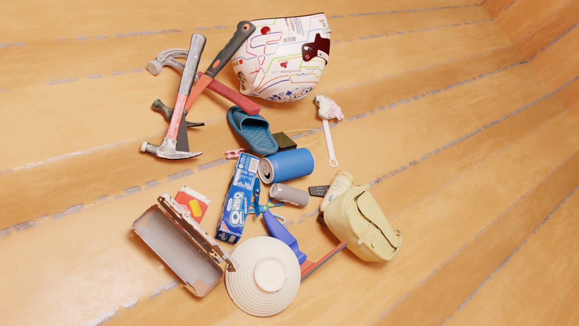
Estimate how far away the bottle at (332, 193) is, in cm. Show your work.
Edges: (348, 171), (320, 224)
True span: about 16.4 cm
Apparent span = sqrt((348 - 320)^2 + (224 - 171)^2) = 60 px
Focal length: about 420 px
Distance = focal length * true span / apparent span = 420 * 16.4 / 60 = 114.8 cm
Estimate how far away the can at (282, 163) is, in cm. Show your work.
Edges: (258, 172), (314, 158)
True span: about 15.5 cm
Apparent span = sqrt((314 - 258)^2 + (172 - 158)^2) = 58 px
Distance = focal length * true span / apparent span = 420 * 15.5 / 58 = 112.2 cm
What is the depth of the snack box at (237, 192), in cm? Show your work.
Edges: (249, 153), (226, 241)
True span: about 22.1 cm
Apparent span = sqrt((249 - 226)^2 + (241 - 153)^2) = 91 px
Distance = focal length * true span / apparent span = 420 * 22.1 / 91 = 102.0 cm
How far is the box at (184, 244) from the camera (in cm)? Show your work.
Edges: (147, 209), (218, 281)
True span: about 20.8 cm
Apparent span = sqrt((218 - 147)^2 + (281 - 209)^2) = 101 px
Distance = focal length * true span / apparent span = 420 * 20.8 / 101 = 86.5 cm
